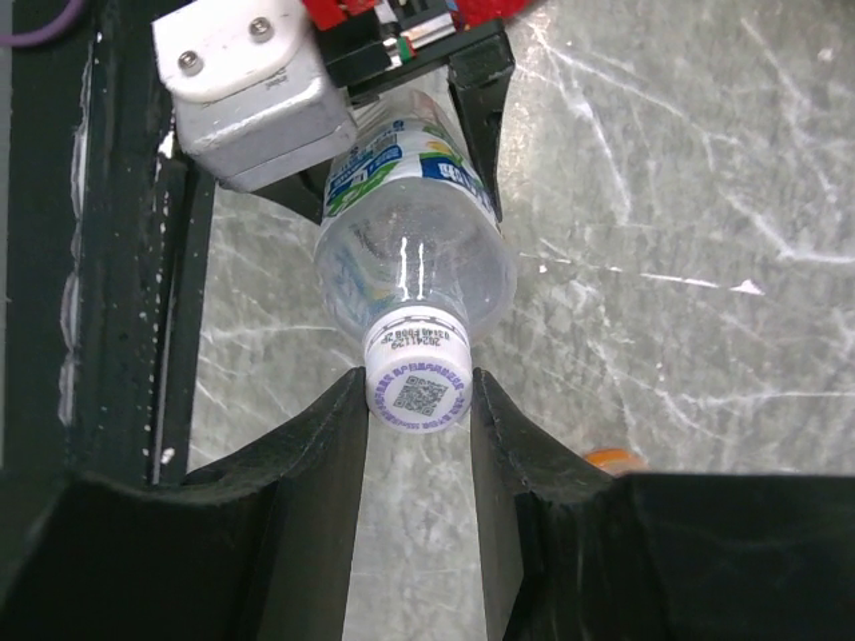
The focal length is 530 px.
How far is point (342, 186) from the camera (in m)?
0.193
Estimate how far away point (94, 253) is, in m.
0.397
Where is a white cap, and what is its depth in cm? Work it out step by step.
Pixel: (417, 346)
Edge pixels: (414, 306), (422, 433)
Size in pixels = sqrt((422 - 414)^2 + (433 - 306)^2) = 127 px
True size ≈ 3.6 cm
Depth = focal length * true size / size in pixels = 530 * 3.6 / 127 = 15.0 cm
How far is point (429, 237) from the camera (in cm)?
16.7
